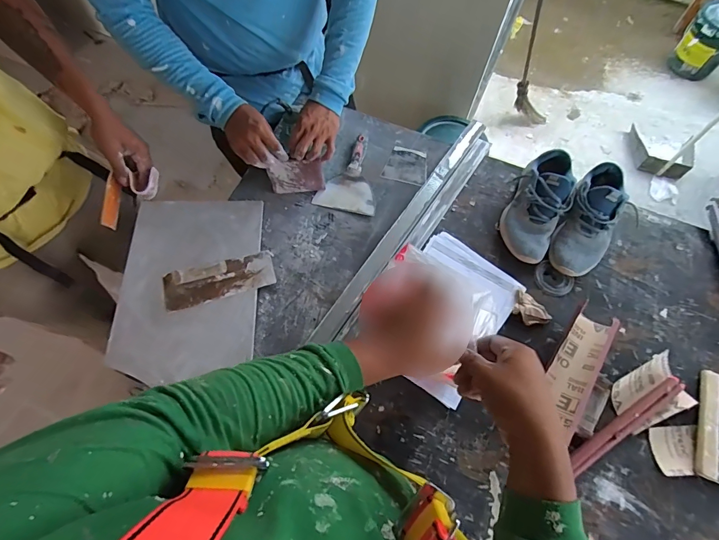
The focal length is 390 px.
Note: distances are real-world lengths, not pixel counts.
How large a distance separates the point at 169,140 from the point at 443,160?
61.25 inches

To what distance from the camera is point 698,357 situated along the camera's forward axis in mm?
754

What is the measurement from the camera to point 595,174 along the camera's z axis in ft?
2.727

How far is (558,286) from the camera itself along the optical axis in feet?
2.649

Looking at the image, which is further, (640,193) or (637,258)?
(640,193)

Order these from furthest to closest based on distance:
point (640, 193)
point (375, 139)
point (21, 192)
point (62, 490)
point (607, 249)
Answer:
point (640, 193) → point (375, 139) → point (607, 249) → point (21, 192) → point (62, 490)

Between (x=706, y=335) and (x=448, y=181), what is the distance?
60.2 cm

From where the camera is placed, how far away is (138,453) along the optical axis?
0.283 meters

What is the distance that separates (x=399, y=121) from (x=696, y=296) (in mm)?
1225

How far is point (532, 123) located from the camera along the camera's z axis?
7.143 ft

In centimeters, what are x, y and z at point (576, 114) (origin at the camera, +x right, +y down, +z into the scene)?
(126.4, -90.4, 225.2)

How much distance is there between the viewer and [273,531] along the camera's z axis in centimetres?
27.6

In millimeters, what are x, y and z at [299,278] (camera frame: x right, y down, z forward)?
(-124, 18, 802)

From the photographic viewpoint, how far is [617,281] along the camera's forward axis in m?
0.819

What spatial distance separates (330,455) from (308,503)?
75mm

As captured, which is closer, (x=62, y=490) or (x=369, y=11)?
(x=62, y=490)

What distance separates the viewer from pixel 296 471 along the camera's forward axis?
347 millimetres

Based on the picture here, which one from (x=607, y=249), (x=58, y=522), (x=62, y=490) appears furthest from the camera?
(x=607, y=249)

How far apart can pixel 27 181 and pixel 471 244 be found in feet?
2.779

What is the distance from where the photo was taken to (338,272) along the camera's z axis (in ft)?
2.667

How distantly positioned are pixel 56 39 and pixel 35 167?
0.745 ft

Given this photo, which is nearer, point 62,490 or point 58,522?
point 58,522

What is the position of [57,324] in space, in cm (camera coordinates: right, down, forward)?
(-69.0, 12.3, 88.3)
